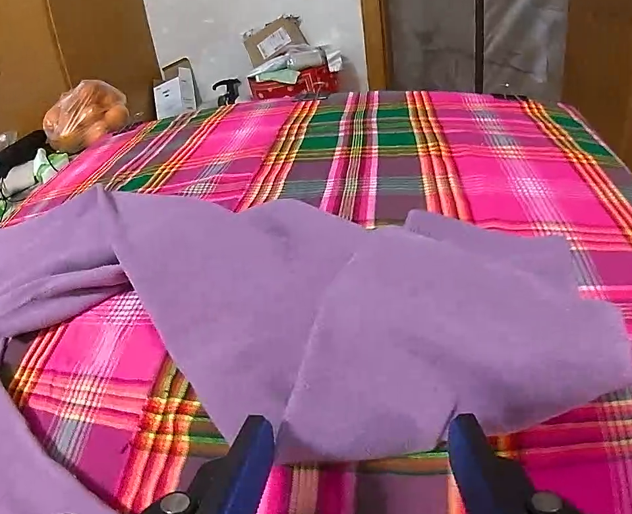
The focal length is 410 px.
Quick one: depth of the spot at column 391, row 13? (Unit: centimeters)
About 153.0 cm.
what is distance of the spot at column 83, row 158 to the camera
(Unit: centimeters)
About 58.5 cm.
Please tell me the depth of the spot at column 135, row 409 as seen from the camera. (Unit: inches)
About 7.3 in.
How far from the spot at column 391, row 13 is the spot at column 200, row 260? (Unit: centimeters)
About 173.6 cm.
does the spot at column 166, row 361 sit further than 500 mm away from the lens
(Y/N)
N.
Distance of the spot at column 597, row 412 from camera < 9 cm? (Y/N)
N.
